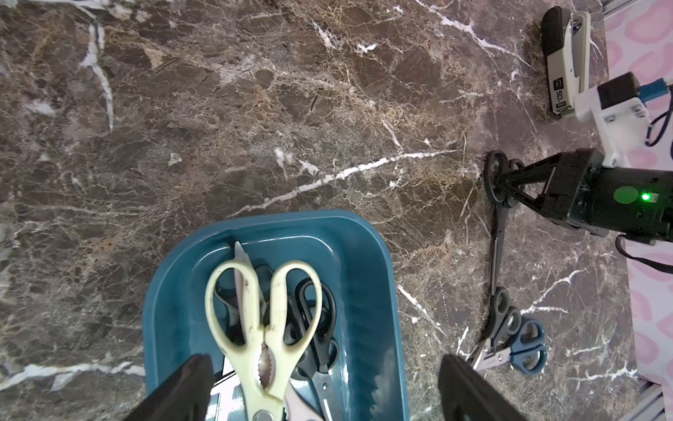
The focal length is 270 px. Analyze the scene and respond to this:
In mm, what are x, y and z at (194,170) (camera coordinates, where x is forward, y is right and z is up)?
(213, -113, 30)

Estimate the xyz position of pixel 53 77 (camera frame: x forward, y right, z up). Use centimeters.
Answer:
(17.7, -19.1, 8.4)

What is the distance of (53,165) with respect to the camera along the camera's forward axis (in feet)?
0.57

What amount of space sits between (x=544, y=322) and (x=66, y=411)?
1.754ft

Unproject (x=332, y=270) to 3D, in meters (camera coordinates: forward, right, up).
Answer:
(0.255, -0.004, -0.053)

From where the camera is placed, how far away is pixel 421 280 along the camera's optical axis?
30.9 centimetres

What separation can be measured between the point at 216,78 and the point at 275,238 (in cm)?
13.4

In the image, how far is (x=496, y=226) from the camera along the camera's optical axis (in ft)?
1.22

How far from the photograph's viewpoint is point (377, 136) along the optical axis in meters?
0.29

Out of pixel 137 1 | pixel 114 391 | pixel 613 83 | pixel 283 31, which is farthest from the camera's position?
pixel 613 83

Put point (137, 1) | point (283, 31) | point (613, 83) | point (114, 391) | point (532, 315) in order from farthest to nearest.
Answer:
point (532, 315), point (613, 83), point (283, 31), point (137, 1), point (114, 391)

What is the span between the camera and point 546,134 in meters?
0.44

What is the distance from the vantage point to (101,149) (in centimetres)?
18.7

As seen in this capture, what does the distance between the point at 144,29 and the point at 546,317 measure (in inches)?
22.41

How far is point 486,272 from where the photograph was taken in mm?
358

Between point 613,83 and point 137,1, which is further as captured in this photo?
point 613,83

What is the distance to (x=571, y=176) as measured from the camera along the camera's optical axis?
0.27 m

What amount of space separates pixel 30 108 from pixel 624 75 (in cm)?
50.3

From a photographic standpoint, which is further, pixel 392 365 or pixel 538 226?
pixel 538 226

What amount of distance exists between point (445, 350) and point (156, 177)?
337mm

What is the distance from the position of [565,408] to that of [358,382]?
15.07 inches

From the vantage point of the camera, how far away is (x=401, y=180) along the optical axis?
304 mm
